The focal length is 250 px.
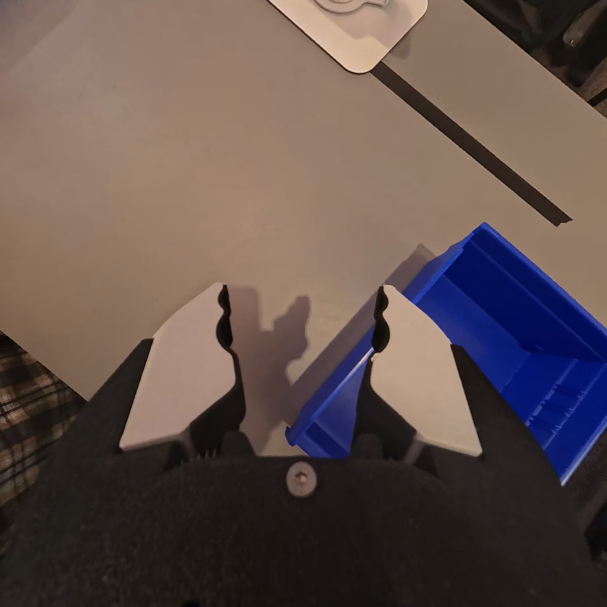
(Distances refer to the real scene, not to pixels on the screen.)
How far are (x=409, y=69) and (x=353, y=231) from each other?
0.250 meters

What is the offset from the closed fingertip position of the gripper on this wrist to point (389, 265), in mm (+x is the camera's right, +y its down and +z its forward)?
(116, -42, 201)

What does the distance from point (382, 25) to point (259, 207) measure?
12.39 inches

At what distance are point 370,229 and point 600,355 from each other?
281 mm

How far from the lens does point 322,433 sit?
315mm

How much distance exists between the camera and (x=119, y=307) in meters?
0.324

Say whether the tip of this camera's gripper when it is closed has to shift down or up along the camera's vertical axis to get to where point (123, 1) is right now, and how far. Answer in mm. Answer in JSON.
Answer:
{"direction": "up", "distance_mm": 402}

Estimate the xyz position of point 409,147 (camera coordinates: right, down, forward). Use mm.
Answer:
(148, -218, 355)

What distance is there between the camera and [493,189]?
358 mm

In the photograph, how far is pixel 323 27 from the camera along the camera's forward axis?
355 mm

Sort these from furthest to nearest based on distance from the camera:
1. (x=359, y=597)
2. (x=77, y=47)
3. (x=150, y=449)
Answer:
(x=77, y=47) > (x=150, y=449) > (x=359, y=597)

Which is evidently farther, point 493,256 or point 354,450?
point 493,256

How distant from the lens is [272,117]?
1.142 ft

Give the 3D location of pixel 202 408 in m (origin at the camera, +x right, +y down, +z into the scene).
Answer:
(-0.026, 0.027, 0.066)

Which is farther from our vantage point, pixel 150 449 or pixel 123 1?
pixel 123 1

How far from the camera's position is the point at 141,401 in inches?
2.64

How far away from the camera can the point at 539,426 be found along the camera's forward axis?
27.7cm

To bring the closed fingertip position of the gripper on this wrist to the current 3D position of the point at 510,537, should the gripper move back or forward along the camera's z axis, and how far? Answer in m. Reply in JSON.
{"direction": "back", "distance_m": 0.098}

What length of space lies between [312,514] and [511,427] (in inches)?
2.12

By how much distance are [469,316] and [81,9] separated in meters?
0.667

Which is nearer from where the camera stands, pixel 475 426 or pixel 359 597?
pixel 359 597

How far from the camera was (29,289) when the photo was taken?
31.9cm

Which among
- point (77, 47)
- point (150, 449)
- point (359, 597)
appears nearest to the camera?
point (359, 597)

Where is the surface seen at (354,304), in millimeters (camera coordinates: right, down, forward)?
(68, 1, 339)

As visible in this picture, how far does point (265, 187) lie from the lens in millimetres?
342

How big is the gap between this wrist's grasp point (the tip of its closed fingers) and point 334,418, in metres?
0.245

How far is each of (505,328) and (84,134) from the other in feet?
2.014
